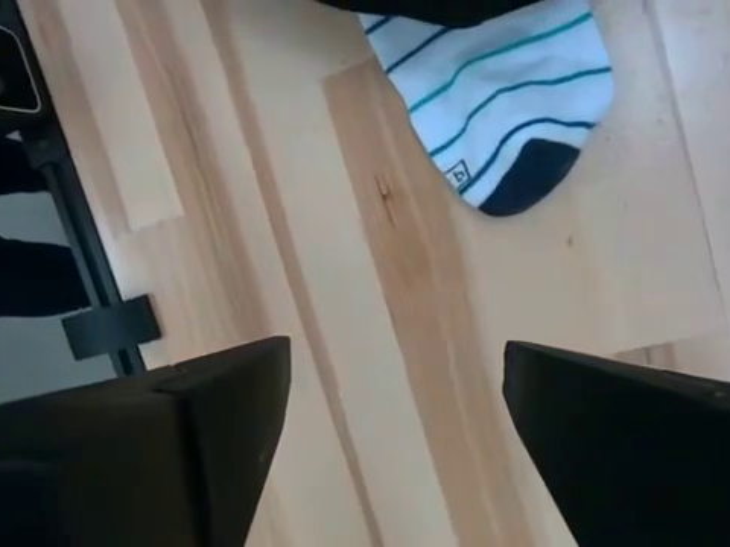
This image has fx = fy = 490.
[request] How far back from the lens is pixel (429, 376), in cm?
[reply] approximately 23.3 centimetres
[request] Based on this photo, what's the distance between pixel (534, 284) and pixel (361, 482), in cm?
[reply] approximately 13.2 centimetres
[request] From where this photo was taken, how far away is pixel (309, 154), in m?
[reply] approximately 0.228 metres
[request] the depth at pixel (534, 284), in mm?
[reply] approximately 216 millimetres
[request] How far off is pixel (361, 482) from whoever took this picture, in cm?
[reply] approximately 25.1 centimetres
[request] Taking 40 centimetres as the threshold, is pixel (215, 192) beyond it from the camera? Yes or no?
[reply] no
